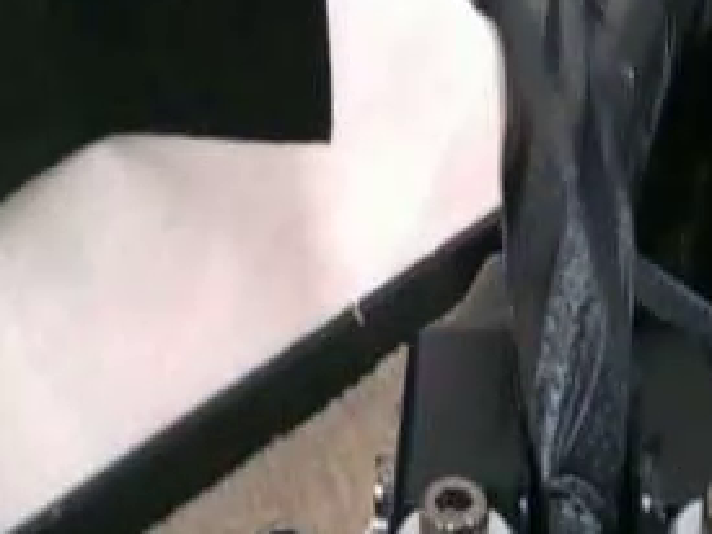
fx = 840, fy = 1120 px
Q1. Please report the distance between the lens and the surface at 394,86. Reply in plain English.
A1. Its depth is about 0.593 meters.

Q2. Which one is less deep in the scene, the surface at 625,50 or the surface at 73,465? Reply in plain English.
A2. The surface at 625,50 is closer.

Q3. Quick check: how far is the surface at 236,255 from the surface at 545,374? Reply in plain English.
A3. They're about 0.483 meters apart.

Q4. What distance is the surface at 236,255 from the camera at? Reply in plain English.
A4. I'd say 0.572 meters.

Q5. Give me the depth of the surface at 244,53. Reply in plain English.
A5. 0.457 meters from the camera.

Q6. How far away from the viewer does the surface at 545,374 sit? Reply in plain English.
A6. It's roughly 0.099 meters from the lens.

